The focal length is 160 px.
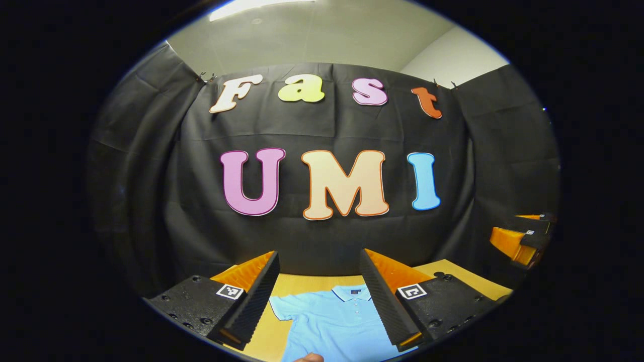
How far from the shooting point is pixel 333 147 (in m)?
0.635

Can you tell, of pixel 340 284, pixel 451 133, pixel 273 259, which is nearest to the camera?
pixel 273 259

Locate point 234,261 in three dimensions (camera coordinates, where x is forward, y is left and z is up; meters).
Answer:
(0.591, 0.411, -0.414)

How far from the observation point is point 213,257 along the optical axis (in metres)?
0.561

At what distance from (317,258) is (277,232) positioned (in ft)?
0.657

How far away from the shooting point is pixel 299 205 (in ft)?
1.962

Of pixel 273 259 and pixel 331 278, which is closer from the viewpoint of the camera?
pixel 273 259

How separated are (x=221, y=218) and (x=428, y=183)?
0.920 m

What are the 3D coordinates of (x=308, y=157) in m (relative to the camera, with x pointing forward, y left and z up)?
(0.614, 0.055, 0.117)

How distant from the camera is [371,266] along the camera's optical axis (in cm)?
10.5

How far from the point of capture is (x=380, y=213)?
1.927 ft

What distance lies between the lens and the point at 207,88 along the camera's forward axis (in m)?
0.715

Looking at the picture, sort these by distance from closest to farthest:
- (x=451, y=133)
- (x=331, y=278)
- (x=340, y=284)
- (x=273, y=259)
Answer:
(x=273, y=259) < (x=340, y=284) < (x=331, y=278) < (x=451, y=133)

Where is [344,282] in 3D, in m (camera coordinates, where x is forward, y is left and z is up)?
(0.520, -0.090, -0.447)

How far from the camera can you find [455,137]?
60.8 cm

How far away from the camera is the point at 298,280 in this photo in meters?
0.536

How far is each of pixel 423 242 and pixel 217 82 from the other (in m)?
1.655

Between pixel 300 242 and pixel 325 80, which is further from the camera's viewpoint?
pixel 325 80

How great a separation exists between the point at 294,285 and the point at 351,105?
0.935 meters

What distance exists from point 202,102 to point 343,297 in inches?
52.83

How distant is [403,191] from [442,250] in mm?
434

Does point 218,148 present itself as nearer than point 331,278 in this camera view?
No

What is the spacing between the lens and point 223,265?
1.865 ft
